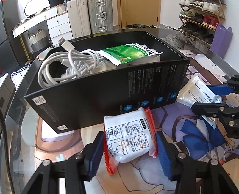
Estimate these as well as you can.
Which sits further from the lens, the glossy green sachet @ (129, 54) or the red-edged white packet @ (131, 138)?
the glossy green sachet
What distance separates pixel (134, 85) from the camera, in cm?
~10.8 cm
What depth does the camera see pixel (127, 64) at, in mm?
~117 mm
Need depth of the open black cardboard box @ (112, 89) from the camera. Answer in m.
~0.105 m
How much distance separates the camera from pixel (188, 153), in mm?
~104 mm
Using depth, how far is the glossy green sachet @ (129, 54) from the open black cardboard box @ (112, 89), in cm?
~5.4 cm
